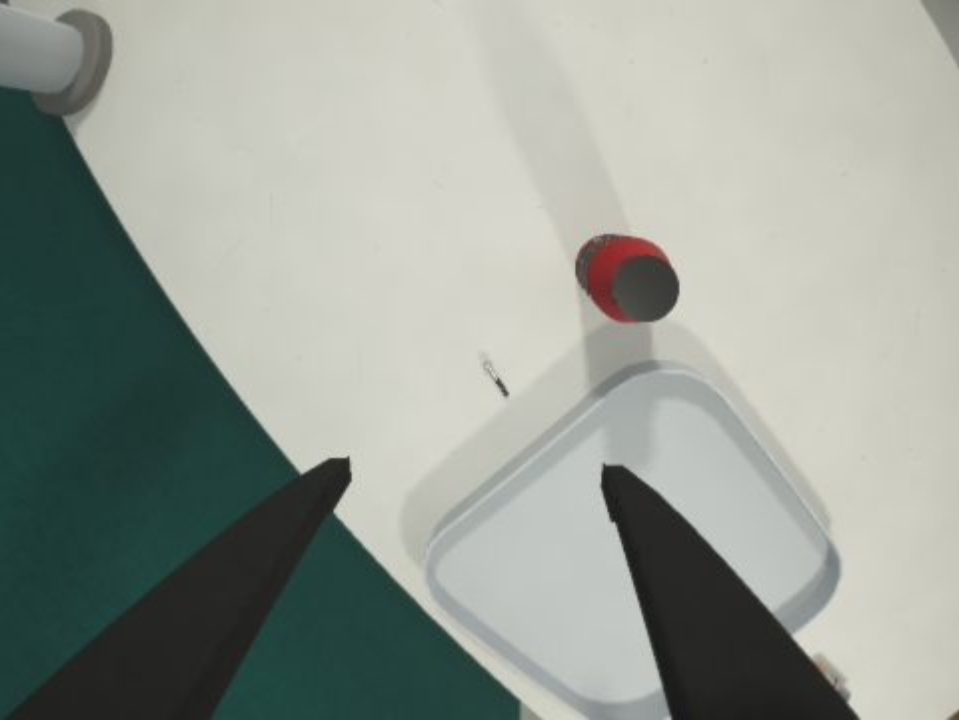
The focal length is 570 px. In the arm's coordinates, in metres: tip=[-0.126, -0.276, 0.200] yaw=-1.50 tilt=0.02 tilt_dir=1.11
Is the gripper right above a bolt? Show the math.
Bolt: pixel (494, 377)
Going straight down, the gripper lands at: (505, 321)
Gap right in the picture ≈ -0.007 m
Gap up in the picture ≈ -0.037 m
Picture right, in the arm's axes = (cos(yaw), sin(yaw)) = (cos(-1.50), sin(-1.50)) = (0.071, -0.997)
Picture up, in the arm's axes = (-sin(yaw), cos(yaw)) = (0.997, 0.071)
Move = gap right × picture right + gap up × picture up = -0.007 × (0.071, -0.997) + (-0.037) × (0.997, 0.071) = (-0.037, 0.004) m
Goal = tip + move = (-0.126, -0.276) + (-0.037, 0.004) = (-0.163, -0.272) m
Length of the move = √((-0.037)² + 0.004²) = 0.037 m
Lined up (within 0.02 m)? 0.037 ≥ 0.02, so no
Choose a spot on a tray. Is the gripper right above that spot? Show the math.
Tray: pixel (568, 553)
Going straight down, the gripper lands at: (505, 321)
Gap right in the picture ≈ 0.049 m
Gap up in the picture ≈ -0.174 m
Picture right, in the arm's axes = (cos(yaw), sin(yaw)) = (cos(-1.50), sin(-1.50)) = (0.071, -0.997)
Picture up, in the arm's axes = (-sin(yaw), cos(yaw)) = (0.997, 0.071)
Move = gap right × picture right + gap up × picture up = 0.049 × (0.071, -0.997) + (-0.174) × (0.997, 0.071) = (-0.170, -0.061) m
Goal = tip + move = (-0.126, -0.276) + (-0.170, -0.061) = (-0.296, -0.337) m
Length of the move = √((-0.170)² + (-0.061)²) = 0.181 m
Lined up (within 0.02 m)? 0.181 ≥ 0.02, so no
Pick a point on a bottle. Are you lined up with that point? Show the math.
Bottle: pixel (632, 279)
Going straight down, the gripper lands at: (505, 321)
Gap right in the picture ≈ 0.059 m
Gap up in the picture ≈ 0.040 m
Picture right, in the arm's axes = (cos(yaw), sin(yaw)) = (cos(-1.50), sin(-1.50)) = (0.071, -0.997)
Picture up, in the arm's axes = (-sin(yaw), cos(yaw)) = (0.997, 0.071)
Move = gap right × picture right + gap up × picture up = 0.059 × (0.071, -0.997) + 0.040 × (0.997, 0.071) = (0.044, -0.056) m
Goal = tip + move = (-0.126, -0.276) + (0.044, -0.056) = (-0.082, -0.332) m
Length of the move = √(0.044² + (-0.056)²) = 0.071 m
Lined up (within 0.02 m)? 0.071 ≥ 0.02, so no
